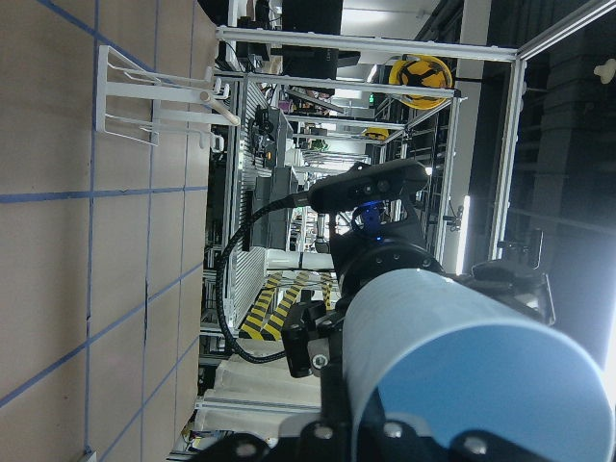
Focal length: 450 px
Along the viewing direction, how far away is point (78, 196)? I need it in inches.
25.8 in.

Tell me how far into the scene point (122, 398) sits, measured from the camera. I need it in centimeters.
88.4 cm.

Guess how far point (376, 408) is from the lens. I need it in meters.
0.126 m.

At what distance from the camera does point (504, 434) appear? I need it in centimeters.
16.2 cm.

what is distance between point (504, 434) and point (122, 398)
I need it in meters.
0.889 m.

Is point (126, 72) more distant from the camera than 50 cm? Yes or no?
Yes.

